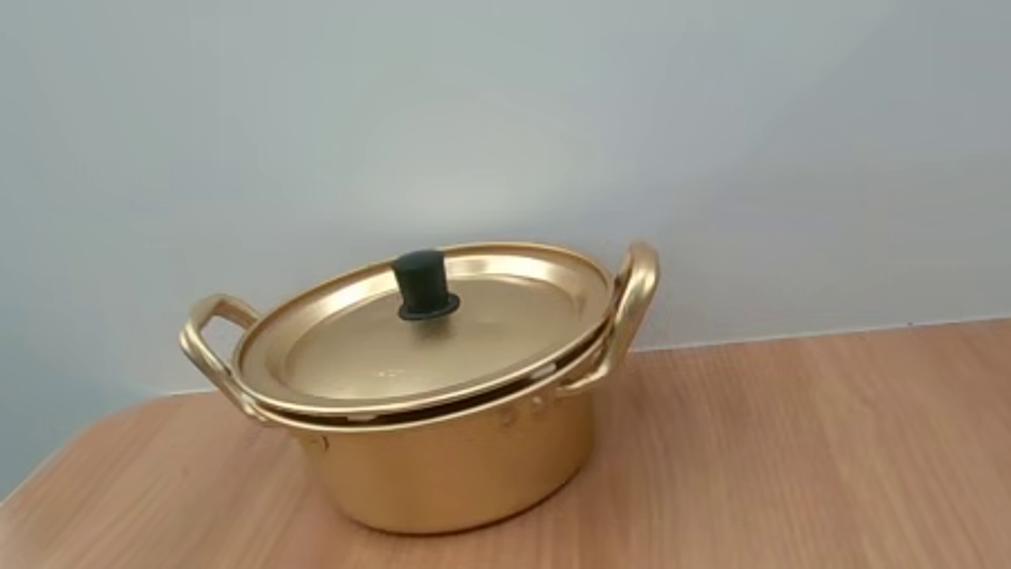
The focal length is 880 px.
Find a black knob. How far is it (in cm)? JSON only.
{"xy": [424, 283], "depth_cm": 36.1}
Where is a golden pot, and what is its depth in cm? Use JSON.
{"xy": [442, 408], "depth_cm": 32.5}
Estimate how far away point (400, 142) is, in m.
0.44
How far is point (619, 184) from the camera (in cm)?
44.7
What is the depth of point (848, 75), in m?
0.41
